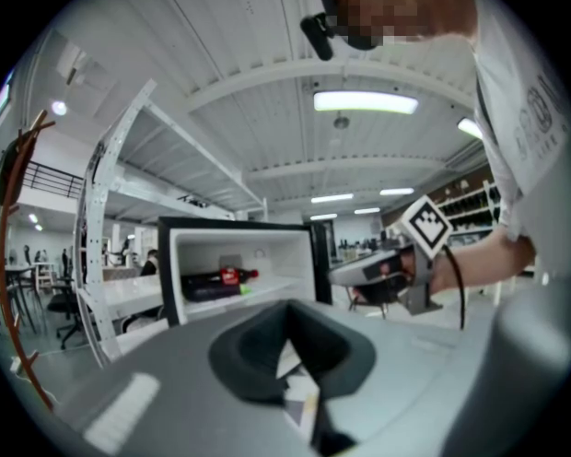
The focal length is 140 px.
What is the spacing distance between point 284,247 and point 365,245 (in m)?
5.080

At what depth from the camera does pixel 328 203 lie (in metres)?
4.622

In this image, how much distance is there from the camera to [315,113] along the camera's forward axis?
5.067ft

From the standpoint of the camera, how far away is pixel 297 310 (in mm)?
95

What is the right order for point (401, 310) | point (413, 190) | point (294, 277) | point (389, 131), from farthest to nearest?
point (413, 190) > point (389, 131) > point (401, 310) > point (294, 277)

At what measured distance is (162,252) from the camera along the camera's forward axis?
0.184 metres

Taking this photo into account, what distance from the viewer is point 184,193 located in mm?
1286

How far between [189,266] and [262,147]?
2356mm

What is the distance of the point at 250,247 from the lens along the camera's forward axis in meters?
0.521

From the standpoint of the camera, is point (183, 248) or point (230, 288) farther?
point (183, 248)

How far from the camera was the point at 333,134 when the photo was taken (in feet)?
6.329

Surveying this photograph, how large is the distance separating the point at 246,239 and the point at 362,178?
4053 mm

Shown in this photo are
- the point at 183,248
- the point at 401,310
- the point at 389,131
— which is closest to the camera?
the point at 183,248

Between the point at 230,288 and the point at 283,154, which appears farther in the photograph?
the point at 283,154

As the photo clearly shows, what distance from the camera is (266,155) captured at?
2388 millimetres

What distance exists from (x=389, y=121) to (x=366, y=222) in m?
3.869

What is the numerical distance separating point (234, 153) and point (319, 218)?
11.759 feet

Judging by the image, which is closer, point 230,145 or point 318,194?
point 230,145

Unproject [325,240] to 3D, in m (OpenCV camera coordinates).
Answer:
(0.130, 0.040, 0.439)

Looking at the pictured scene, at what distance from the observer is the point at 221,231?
262 mm

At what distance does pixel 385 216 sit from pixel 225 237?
605.5 centimetres

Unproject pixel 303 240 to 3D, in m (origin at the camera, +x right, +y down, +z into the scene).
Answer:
(0.059, 0.038, 0.452)

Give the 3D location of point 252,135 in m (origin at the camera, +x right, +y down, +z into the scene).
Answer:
(-0.500, -1.417, 1.875)
